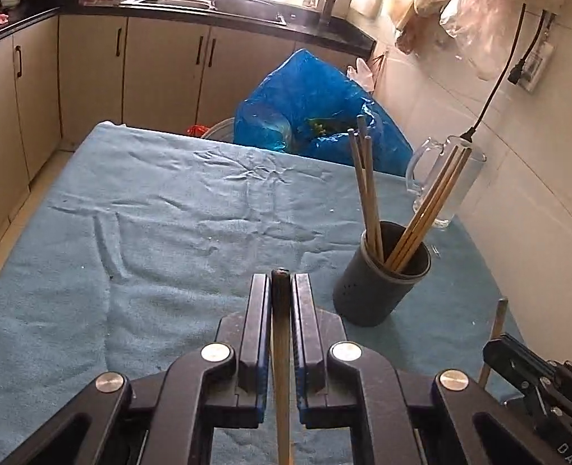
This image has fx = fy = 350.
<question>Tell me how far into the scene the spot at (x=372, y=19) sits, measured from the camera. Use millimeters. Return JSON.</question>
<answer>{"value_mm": 1327}</answer>
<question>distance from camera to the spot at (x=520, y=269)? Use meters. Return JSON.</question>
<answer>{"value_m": 0.567}</answer>
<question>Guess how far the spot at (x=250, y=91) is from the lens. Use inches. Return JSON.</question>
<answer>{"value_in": 56.2}</answer>
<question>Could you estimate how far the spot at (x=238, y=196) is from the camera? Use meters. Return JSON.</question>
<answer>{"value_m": 0.500}</answer>
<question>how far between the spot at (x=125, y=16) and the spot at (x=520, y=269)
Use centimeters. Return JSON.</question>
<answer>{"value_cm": 158.8}</answer>
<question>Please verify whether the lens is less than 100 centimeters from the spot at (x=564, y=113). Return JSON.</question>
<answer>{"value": true}</answer>
